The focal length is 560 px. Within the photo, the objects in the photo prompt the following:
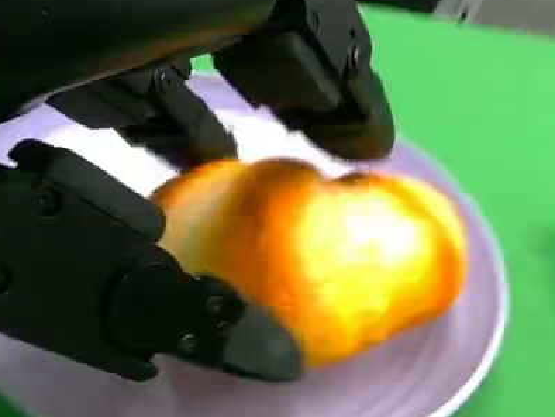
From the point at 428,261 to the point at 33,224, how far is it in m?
0.112

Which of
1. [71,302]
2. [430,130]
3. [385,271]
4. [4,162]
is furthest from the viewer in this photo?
[430,130]

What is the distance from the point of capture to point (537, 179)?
12.32 inches

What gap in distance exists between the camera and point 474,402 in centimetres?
18.8

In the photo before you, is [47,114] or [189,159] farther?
[47,114]

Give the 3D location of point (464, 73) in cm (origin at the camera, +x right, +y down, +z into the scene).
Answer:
(14.3, -10.3, 41.6)

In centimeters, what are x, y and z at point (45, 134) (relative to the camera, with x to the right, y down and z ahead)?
(-9.5, -3.0, 22.6)

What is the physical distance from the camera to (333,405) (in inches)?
6.71

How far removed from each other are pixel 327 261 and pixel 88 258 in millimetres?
69

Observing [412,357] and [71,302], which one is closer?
[71,302]

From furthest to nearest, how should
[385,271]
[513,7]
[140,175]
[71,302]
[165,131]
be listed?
[513,7] > [140,175] > [165,131] > [385,271] > [71,302]

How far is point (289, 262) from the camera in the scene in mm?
141

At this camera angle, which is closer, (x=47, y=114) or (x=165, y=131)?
(x=165, y=131)

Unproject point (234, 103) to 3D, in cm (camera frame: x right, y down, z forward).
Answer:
(-2.2, -5.3, 27.9)

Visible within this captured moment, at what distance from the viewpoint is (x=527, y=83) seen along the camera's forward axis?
0.431 metres

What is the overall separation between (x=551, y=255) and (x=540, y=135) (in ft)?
0.425

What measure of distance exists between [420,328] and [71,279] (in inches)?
5.56

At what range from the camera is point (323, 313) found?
0.462 ft

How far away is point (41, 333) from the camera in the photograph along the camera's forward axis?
0.086 metres

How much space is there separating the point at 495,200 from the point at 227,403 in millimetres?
186

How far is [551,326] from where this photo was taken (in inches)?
8.81

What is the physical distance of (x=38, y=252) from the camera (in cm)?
8.4

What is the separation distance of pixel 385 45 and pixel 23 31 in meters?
0.398
